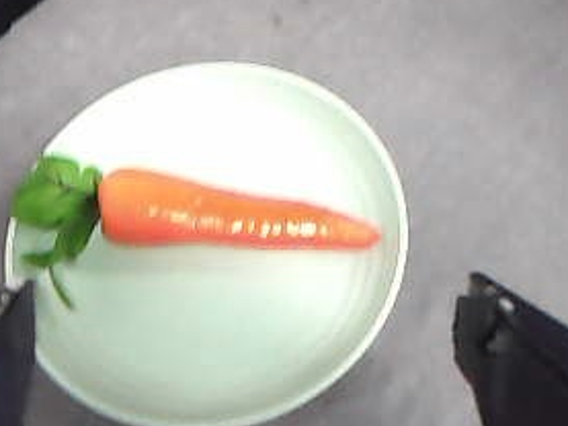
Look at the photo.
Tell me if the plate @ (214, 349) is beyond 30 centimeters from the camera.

Yes

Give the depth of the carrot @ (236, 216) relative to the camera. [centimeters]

Depth: 47.4 centimeters.

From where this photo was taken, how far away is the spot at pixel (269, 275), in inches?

It's about 18.8 inches away.

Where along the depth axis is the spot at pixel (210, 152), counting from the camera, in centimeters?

Approximately 50.5 centimeters.

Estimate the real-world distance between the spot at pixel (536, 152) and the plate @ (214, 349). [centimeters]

Just about 19.9 centimeters.

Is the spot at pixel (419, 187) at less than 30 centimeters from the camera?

No

